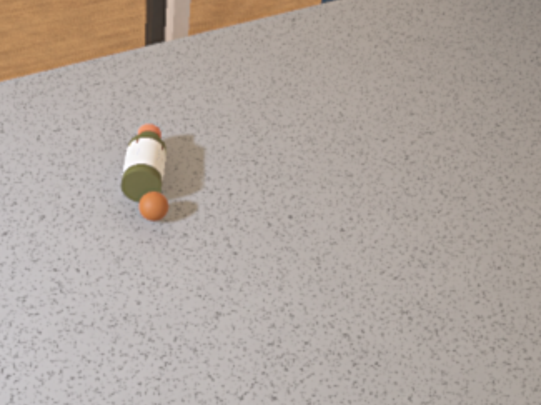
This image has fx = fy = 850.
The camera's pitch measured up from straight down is 52°.
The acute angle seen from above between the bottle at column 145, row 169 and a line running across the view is 89°.
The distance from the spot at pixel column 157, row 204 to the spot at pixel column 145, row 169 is 5 centimeters.
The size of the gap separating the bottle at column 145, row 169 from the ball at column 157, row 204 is 1 centimeter.
